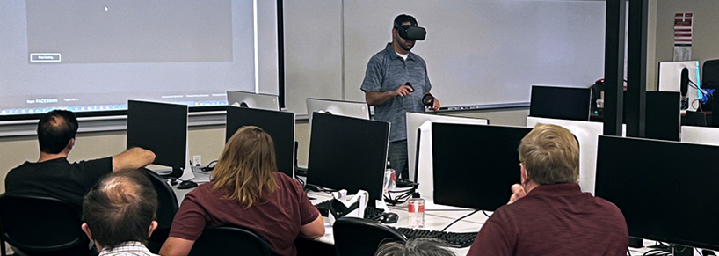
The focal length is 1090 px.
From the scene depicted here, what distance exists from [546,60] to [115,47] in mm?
3852

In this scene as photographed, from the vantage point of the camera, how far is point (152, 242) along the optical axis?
513 centimetres

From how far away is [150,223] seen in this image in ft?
8.20

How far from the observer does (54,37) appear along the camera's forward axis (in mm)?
6460

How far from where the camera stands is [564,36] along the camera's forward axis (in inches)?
363

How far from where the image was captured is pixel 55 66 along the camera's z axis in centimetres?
650

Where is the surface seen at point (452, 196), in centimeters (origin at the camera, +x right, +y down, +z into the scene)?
(36, 27, 425)

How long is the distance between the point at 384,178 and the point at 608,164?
48.1 inches

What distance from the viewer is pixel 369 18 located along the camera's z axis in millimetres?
7872

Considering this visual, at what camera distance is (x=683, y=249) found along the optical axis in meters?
3.42

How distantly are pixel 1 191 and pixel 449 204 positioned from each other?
3.25 meters

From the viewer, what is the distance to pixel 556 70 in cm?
921

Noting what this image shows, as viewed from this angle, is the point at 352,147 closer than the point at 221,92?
Yes

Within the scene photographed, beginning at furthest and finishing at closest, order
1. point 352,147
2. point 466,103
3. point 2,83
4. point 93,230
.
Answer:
point 466,103, point 2,83, point 352,147, point 93,230

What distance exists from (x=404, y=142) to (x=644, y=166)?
2.95 m

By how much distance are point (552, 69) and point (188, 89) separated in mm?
3471

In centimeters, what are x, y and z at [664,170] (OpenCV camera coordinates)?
(95, 13, 332)

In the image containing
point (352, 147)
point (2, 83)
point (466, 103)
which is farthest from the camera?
point (466, 103)

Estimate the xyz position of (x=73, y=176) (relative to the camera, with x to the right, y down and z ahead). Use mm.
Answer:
(-1226, 211, 4824)

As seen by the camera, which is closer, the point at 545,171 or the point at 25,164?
the point at 545,171

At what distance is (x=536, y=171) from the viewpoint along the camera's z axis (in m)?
2.93

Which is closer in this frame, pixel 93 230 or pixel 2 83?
pixel 93 230

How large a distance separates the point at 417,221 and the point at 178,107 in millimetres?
1666
